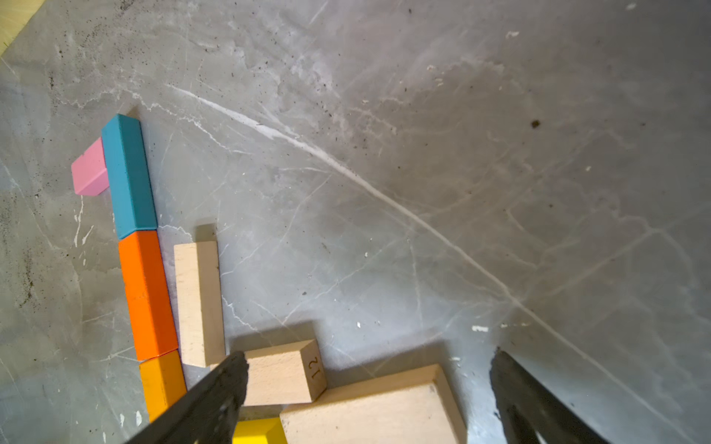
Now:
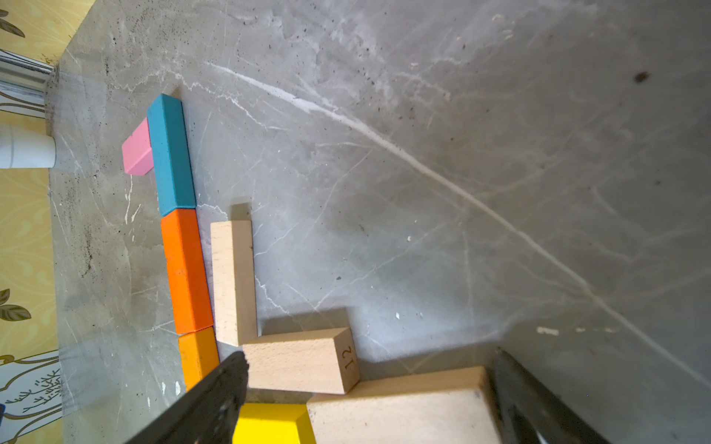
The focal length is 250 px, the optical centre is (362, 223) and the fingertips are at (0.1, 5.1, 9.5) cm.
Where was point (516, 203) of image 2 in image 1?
[452, 222]
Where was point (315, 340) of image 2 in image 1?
[282, 354]
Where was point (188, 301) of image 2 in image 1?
[150, 325]
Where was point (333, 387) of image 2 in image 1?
[301, 397]
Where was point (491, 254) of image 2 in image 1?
[434, 266]
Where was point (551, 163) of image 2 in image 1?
[476, 189]
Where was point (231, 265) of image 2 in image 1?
[197, 286]
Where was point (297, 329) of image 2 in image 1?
[265, 345]
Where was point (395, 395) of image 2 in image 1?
[362, 397]
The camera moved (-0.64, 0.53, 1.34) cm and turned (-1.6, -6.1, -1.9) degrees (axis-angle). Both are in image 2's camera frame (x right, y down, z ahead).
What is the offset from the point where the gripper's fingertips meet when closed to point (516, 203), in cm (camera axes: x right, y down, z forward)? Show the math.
In image 1: (452, 222)
Lens distortion: small
With the camera's turn undone = (452, 222) rotated by (1.6, 6.1, 1.9) degrees = (484, 218)
Shift in x = 484 - 516 = -32 px
Pixels from centre = 484 - 362 = 122 px
Depth = (focal length * move right - pixels from centre * move ahead) / shift = (250 * (-0.64) - 122 * 1.34) / (-32) = (-160 - 163.48) / (-32) = -323.48 / (-32) = 10.1 cm
Right of the camera = (x - centre x) * depth / focal length = (516 - 362) * 10.1 / 250 = 6.2 cm
Down from the camera = (y - centre y) * depth / focal length = (203 - 223) * 10.1 / 250 = -0.8 cm
Offset = (right, down, depth) - fingertips = (6.2, -0.8, 10.1) - (0.1, 5.1, 9.5) = (6.1, -5.9, 0.6) cm
Between the fingers? no
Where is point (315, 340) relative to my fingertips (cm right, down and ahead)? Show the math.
In image 1: (282, 354)
Lens distortion: small
With the camera's turn undone = (282, 354) rotated by (1.6, 6.1, 1.9) degrees = (307, 340)
Shift in x = 307 - 315 = -8 px, too small to triangulate
Estimated depth ≈ 12.7 cm
Right of the camera ≈ -2.4 cm
Down from the camera ≈ 5.6 cm
Offset = (right, down, depth) - fingertips = (-2.4, 5.6, 12.7) - (0.1, 5.1, 9.5) = (-2.5, 0.5, 3.2) cm
Between the fingers? no
